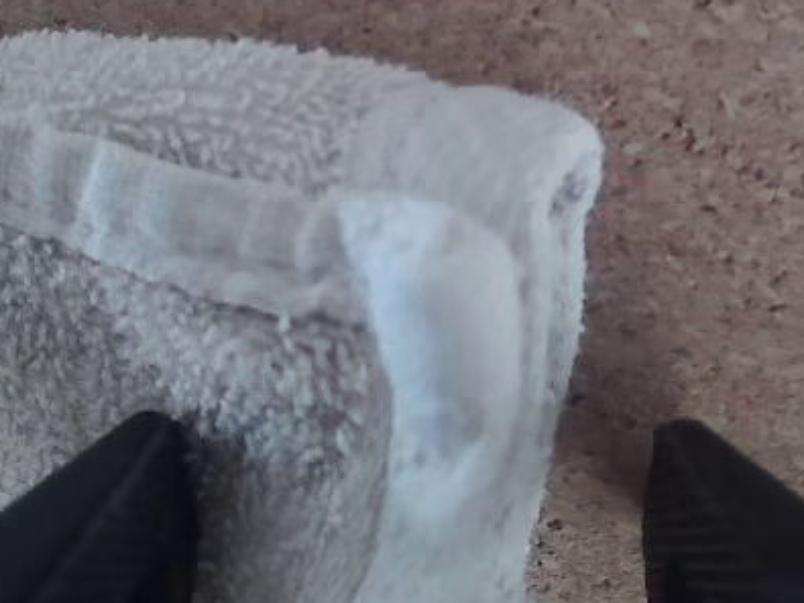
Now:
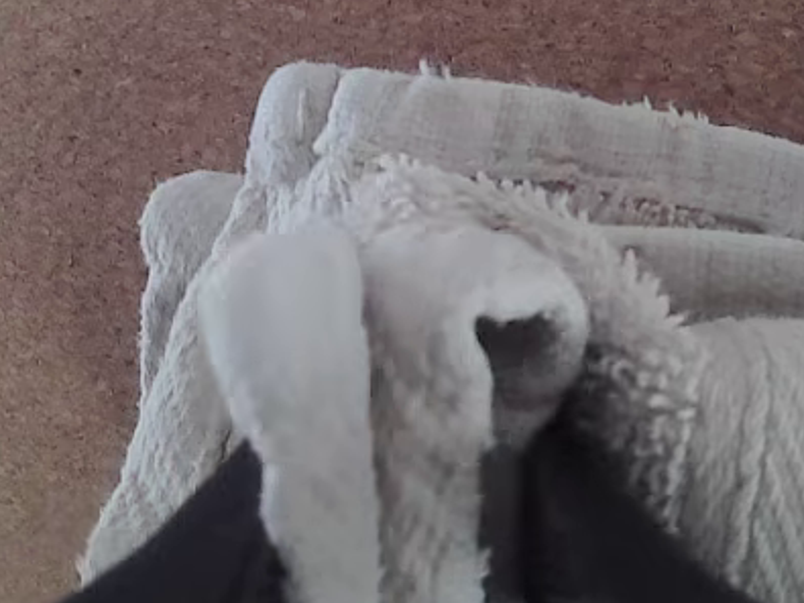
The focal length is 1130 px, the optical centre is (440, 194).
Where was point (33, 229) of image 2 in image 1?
out of view
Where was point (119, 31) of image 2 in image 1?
out of view
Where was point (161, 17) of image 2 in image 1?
out of view
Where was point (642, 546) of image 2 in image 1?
on the gripper
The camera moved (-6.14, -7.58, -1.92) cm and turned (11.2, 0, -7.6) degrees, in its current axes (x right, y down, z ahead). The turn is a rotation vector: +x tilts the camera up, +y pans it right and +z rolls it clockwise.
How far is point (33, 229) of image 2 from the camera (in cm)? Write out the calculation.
Same point in image 1: out of view, so can't triangulate
Depth ≈ 16.8 cm
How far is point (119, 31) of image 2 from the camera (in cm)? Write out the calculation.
Same point in image 1: out of view, so can't triangulate
Depth ≈ 16.4 cm
